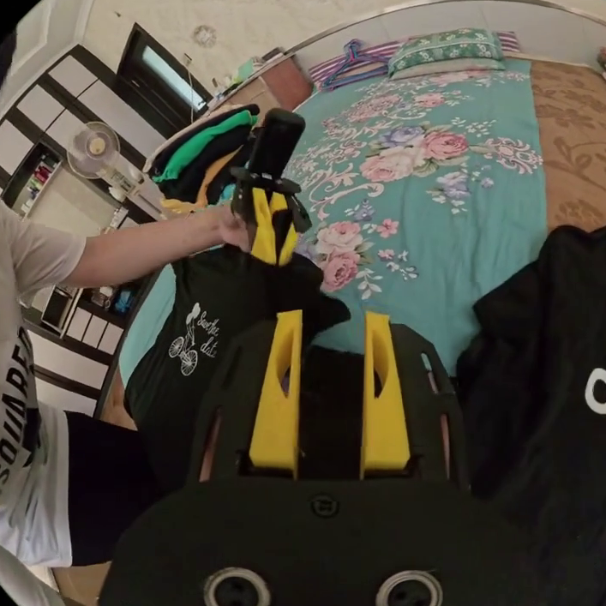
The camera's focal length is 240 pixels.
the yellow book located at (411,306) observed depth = not visible
depth diff the black shirt located at (191,327) - the spot at pixel (465,364) = 18 inches
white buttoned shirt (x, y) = not found
the spot at pixel (345,297) depth = 18 inches
the spot at pixel (169,167) camera depth = 28 inches
